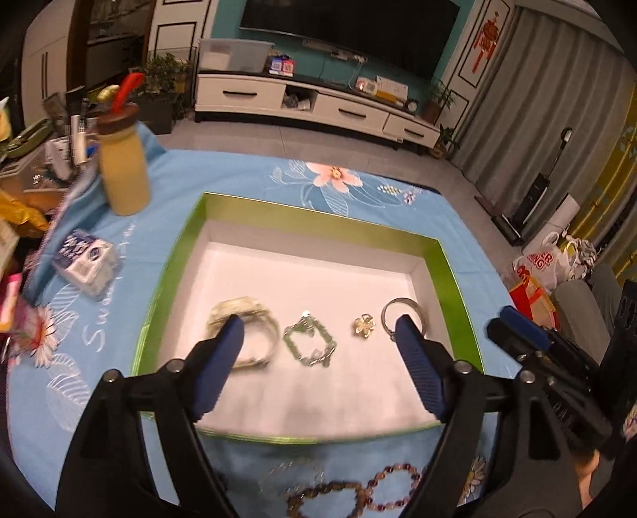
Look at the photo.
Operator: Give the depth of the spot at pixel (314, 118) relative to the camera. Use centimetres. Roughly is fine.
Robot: The depth is 160 centimetres.
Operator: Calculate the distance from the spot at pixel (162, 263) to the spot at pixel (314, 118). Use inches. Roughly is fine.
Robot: ~67 inches
